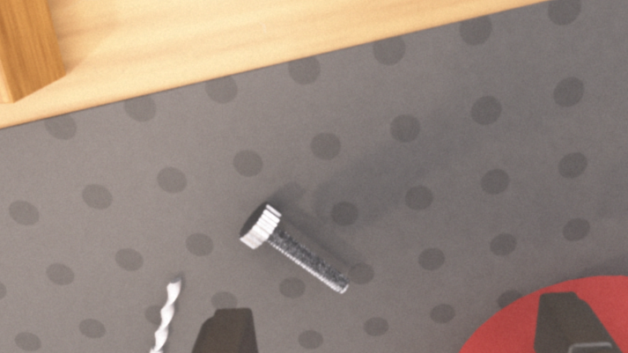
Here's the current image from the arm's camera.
Please say if the drill bit at pixel <166, 319> is on the left or right of the tool.
left
Depth estimate for point <348, 11>, please. Give it in millimetres. Just the number.
140
From what the wrist cam shows, up or down to be dead-on the bolt at pixel <268, 231>?
up
In which direction and by how much should the end effector translate sideways to align with the bolt at pixel <268, 231>? Give it in millimetres.
left by 37
To get the tool pointing straight at point <348, 11>, which way do I go and by how much? Give it in millimetres.
left by 12; up by 81
According to the camera on the gripper, do we move up or down to point at point <582, 105>?
up
Check whether point <582, 105> lies right of the TCP. Write 1 for yes and 0 for no.
1
